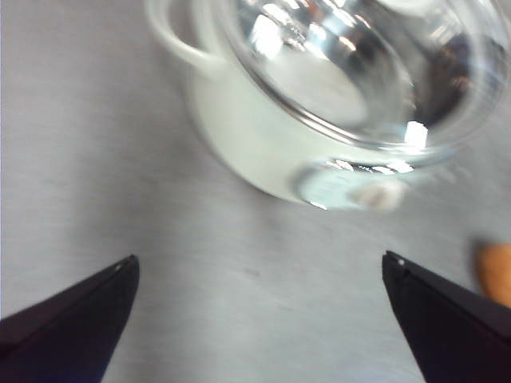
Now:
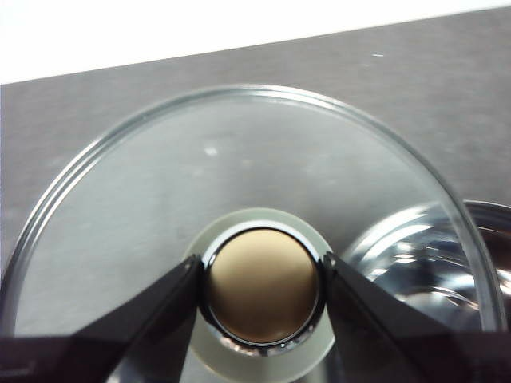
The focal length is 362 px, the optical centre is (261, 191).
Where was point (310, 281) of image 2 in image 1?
moved
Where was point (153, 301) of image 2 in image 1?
on the gripper
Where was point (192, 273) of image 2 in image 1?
on the gripper
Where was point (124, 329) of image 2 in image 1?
on the gripper
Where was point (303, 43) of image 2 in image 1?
out of view
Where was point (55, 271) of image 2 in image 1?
out of view
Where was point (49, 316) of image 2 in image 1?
out of view
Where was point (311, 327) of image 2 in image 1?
moved
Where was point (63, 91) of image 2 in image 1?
out of view
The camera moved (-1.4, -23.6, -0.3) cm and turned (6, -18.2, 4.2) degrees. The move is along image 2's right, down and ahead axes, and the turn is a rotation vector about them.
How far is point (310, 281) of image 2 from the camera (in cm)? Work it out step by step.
In image 1: it moved, so can't triangulate
Depth ≈ 11.7 cm
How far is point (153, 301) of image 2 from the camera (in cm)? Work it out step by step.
In image 1: it moves with the camera, so can't triangulate
Depth ≈ 9.4 cm
